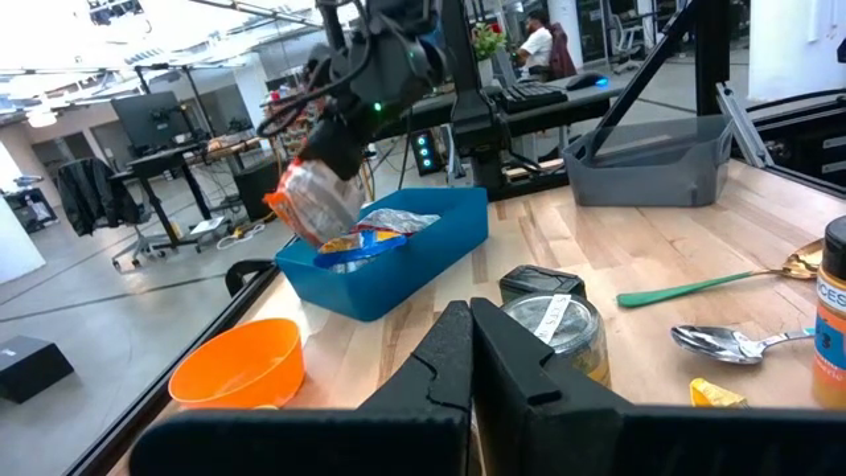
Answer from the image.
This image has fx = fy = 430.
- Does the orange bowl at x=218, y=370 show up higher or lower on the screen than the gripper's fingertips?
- Lower.
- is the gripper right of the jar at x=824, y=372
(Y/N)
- N.
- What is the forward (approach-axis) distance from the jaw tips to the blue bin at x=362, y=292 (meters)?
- 0.322 m.
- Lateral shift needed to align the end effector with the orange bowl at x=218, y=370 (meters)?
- Left: 0.218 m.
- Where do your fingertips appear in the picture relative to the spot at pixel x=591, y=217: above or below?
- Below.
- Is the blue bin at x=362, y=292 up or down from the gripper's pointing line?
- Down.
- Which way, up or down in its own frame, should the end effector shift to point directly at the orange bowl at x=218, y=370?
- Down.
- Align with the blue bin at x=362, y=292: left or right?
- Left.
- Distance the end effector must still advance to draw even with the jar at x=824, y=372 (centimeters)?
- 10.6 cm.
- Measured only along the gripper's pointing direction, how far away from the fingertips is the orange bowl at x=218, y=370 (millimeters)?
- 257 mm.
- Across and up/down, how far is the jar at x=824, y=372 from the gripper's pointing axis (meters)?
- Right: 0.215 m, then down: 0.096 m.
